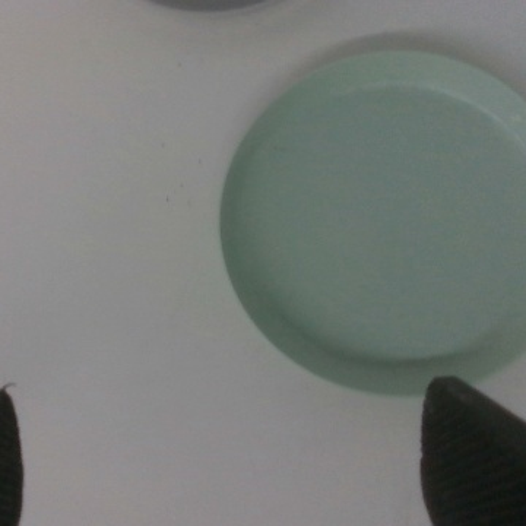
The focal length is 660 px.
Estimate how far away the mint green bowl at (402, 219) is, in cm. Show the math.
Actual size ≈ 19.4 cm
Edge pixels: (296, 363), (505, 84)
Apparent size = √((505 - 296)² + (363 - 84)²) = 349 px
Distance = focal length × actual size / apparent size = 660 × 19.4 / 349 = 36.7 cm
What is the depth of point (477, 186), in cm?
36.7
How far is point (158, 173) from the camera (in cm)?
39.8
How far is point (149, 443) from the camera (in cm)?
36.9
